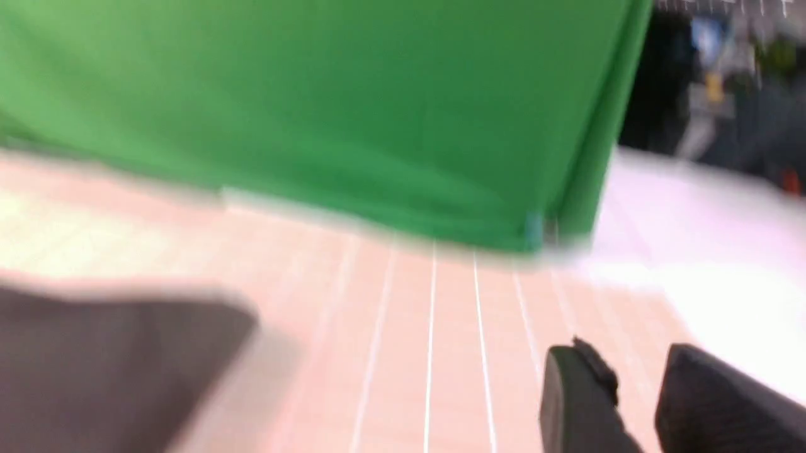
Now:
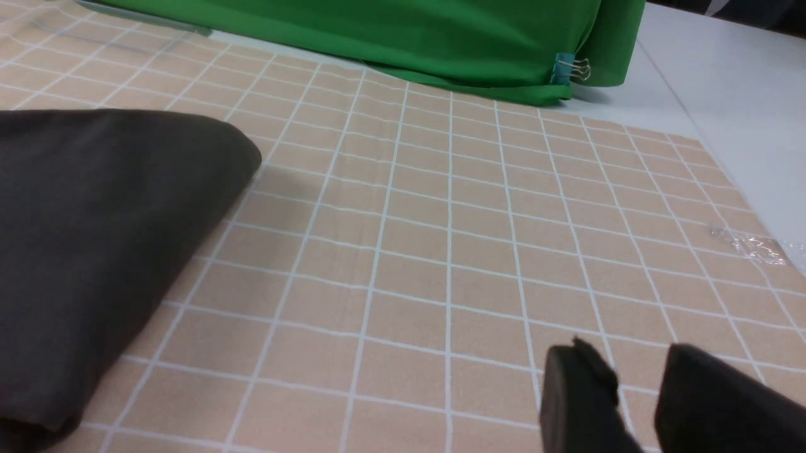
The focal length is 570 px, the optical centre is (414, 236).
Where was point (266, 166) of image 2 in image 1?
[269, 317]
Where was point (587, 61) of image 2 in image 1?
[555, 221]
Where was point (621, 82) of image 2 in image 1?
[586, 235]
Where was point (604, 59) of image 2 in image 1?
[572, 217]
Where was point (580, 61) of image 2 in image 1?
[549, 220]
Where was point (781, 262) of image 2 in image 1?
hidden
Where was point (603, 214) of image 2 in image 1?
hidden
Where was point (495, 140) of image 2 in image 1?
[473, 290]
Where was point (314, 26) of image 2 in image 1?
[317, 183]
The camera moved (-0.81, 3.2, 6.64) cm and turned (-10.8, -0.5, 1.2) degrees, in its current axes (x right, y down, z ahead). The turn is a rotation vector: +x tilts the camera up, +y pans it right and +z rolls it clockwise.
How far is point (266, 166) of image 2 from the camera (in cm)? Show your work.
Same point in image 1: (269, 317)
Lens distortion: small
With the camera's turn undone = (269, 317) rotated by (10.8, 0.5, -1.2) degrees = (276, 212)
Parallax in y = 212 − 166 = 46 px
Pixels from centre = 212 − 236 = -24 px
Depth = (focal length × move down − pixels from centre × move ahead) / parallax = (570 × 3.2 − (-24) × 6.64) / 46 = (1824 − (-159.36)) / 46 = 1983.36 / 46 = 43.1 cm
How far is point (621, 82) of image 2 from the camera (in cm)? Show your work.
Same point in image 1: (586, 235)
Lens distortion: small
With the camera's turn undone = (586, 235) rotated by (10.8, 0.5, -1.2) degrees = (594, 122)
Parallax in y = 122 − 82 = 40 px
Pixels from centre = 122 − 236 = -114 px
Depth = (focal length × move down − pixels from centre × move ahead) / parallax = (570 × 3.2 − (-114) × 6.64) / 40 = (1824 − (-756.96)) / 40 = 2580.96 / 40 = 64.5 cm
